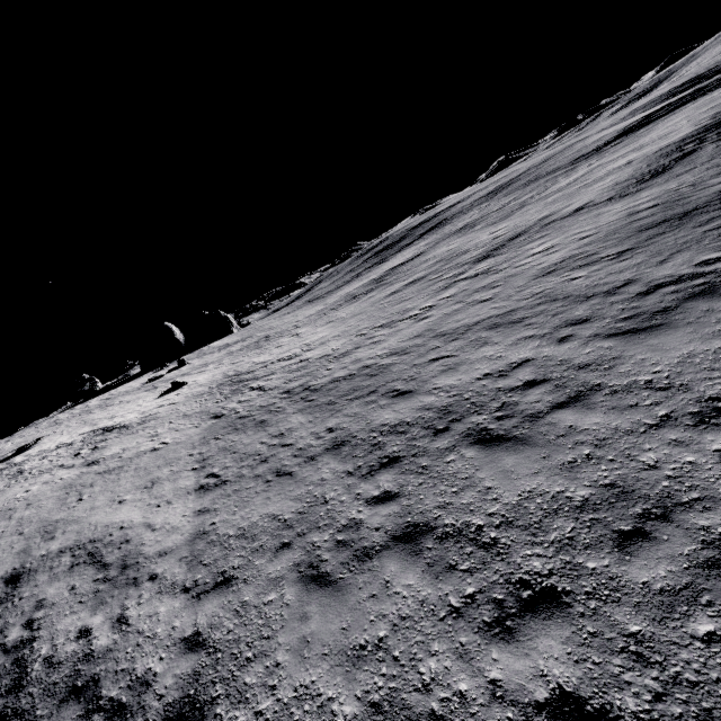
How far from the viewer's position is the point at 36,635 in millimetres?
7945

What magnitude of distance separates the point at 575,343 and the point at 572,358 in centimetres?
74

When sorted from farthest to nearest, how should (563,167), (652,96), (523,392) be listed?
(652,96)
(563,167)
(523,392)

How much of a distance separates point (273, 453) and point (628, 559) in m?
9.18

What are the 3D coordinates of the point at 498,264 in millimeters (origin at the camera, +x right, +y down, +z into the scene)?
(7387, -5156, 19297)

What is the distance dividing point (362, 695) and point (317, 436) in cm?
703

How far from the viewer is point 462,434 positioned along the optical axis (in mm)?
7742

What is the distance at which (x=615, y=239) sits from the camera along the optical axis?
44.2 feet

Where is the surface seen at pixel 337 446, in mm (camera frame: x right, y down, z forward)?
(-632, 2359, 9867)

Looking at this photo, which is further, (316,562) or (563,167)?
(563,167)

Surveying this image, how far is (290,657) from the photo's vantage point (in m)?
5.16

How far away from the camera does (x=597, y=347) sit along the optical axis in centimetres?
812

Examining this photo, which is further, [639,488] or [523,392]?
[523,392]

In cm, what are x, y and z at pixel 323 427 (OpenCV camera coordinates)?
(-115, 211, 1136)

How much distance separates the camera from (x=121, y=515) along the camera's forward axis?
11.5 metres

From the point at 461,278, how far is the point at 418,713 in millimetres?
19542

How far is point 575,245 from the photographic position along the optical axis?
15.4 m

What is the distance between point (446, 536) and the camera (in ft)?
18.6

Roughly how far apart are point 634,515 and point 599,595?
118cm

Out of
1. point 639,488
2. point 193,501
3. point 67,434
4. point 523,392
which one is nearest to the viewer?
point 639,488

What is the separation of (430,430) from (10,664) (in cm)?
1007

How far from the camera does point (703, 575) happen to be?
12.3 ft
